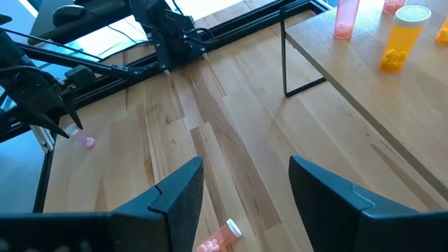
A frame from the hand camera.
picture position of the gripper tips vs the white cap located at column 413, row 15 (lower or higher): Lower
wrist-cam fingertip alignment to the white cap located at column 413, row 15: Right by 15.6 centimetres / up by 7.9 centimetres
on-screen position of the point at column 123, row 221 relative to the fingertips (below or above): Below
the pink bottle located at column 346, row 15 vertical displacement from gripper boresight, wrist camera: Up by 8.6 centimetres
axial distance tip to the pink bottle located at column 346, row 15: 20.8 centimetres
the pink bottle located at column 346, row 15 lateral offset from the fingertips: Right by 13.2 centimetres
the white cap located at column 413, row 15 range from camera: 20.3 centimetres
